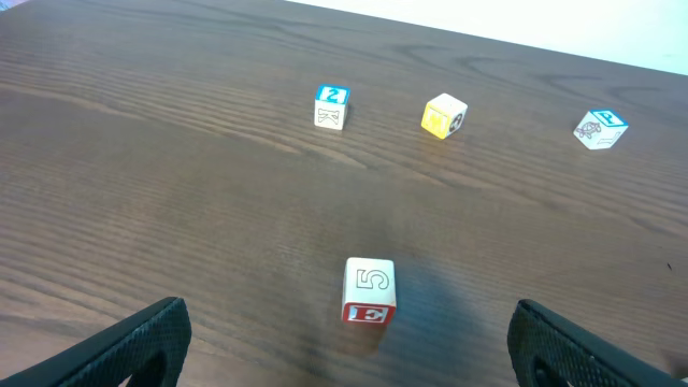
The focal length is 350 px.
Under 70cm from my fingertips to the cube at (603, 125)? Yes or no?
yes
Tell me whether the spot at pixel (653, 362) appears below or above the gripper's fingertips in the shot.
below
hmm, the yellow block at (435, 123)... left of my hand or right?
right
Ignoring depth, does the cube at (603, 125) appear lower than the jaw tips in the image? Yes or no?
no
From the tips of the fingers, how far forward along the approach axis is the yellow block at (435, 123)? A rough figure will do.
11in
